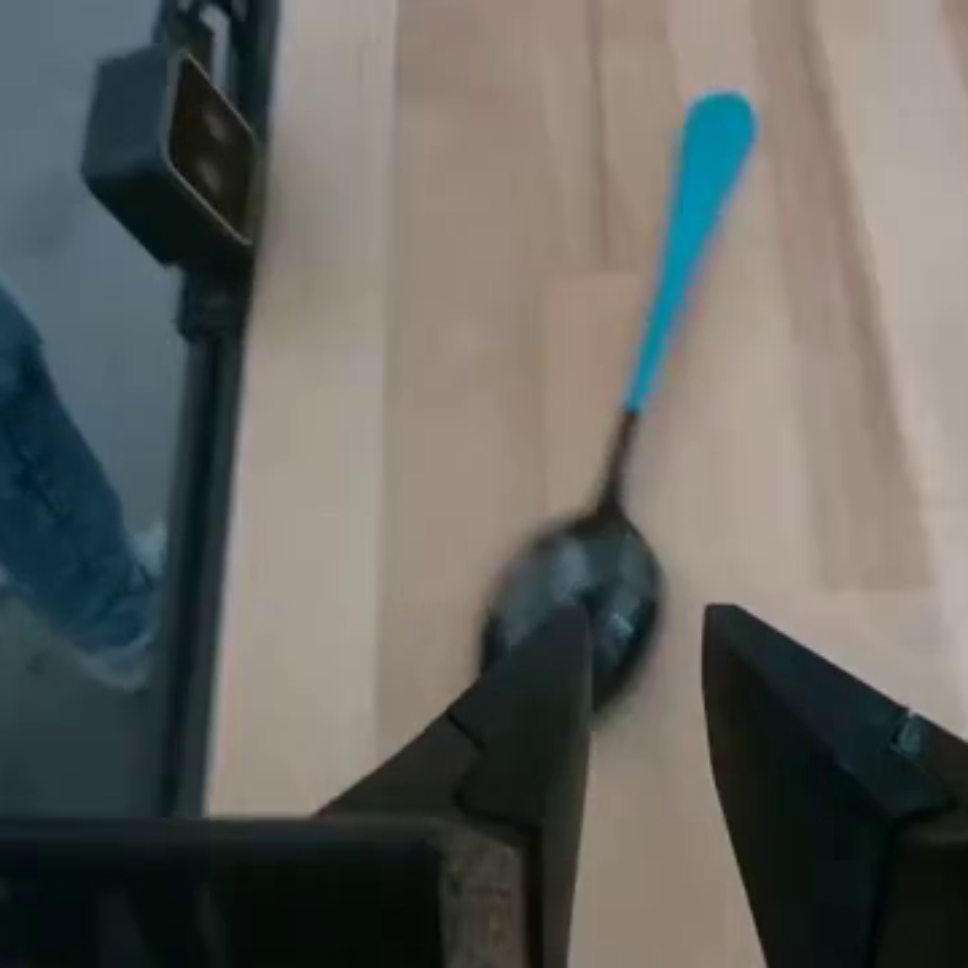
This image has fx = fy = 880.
| distance from camera to the black-bowled spoon at (587, 563) | 0.20 meters |
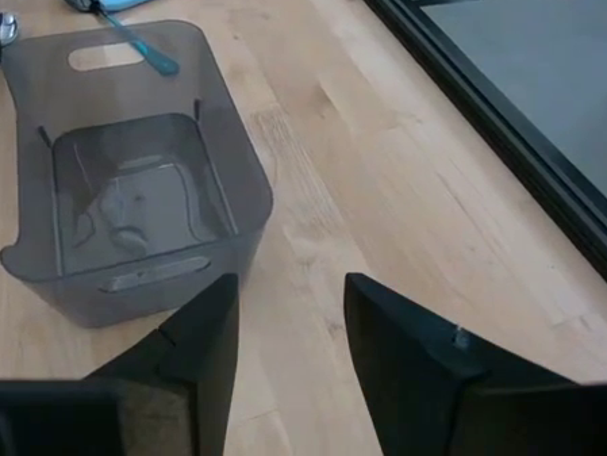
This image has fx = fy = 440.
| distance from camera to the grey bin at (145, 196) | 0.33 meters |
